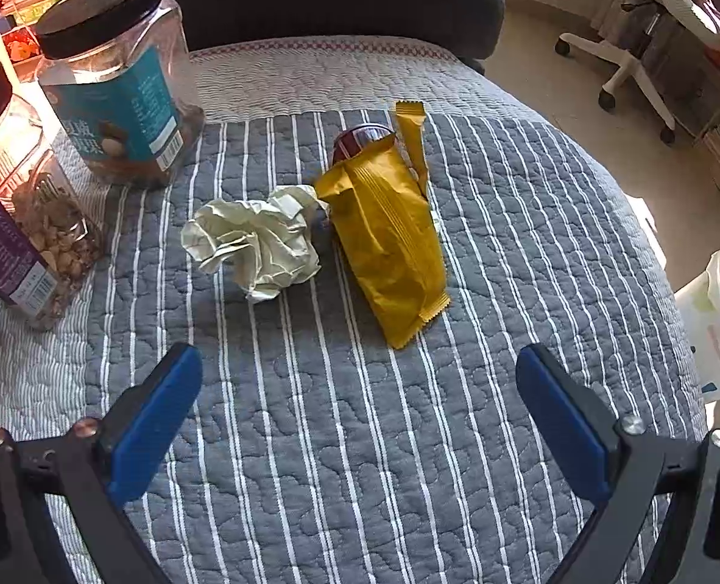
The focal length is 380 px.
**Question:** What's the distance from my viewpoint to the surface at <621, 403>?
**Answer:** 9.0 inches

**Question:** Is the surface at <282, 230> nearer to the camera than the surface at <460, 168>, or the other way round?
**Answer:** the surface at <282, 230>

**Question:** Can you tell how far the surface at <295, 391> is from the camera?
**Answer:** 8.3 inches

